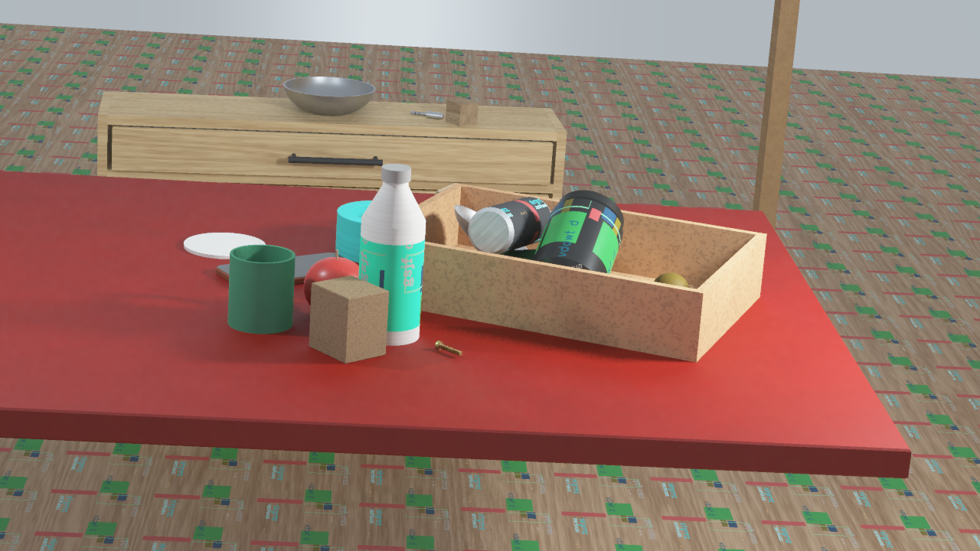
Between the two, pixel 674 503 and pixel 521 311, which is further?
pixel 674 503

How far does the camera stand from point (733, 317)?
7.597 feet

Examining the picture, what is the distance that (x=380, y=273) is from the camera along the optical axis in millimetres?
2154

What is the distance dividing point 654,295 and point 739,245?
9.90 inches

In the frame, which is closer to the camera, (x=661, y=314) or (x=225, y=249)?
(x=661, y=314)

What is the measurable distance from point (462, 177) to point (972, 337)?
1.250 metres

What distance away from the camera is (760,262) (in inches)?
94.30

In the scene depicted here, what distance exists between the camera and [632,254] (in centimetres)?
245.7

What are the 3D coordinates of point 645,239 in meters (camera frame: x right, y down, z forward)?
(0.180, -0.041, 2.446)

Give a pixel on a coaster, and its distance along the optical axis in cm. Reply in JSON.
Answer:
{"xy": [218, 244], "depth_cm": 246.6}

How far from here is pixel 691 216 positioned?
2.741 metres

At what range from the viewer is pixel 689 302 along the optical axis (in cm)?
217.6

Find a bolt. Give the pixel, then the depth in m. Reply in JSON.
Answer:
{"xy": [441, 346], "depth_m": 2.167}

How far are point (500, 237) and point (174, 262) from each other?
0.385 meters

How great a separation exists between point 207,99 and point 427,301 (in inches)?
61.23

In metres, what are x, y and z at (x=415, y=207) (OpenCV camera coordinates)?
(-0.076, -0.069, 2.156)

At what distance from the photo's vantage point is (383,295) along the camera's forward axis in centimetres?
212.3

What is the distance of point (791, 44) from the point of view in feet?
13.264

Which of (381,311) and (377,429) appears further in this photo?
(381,311)
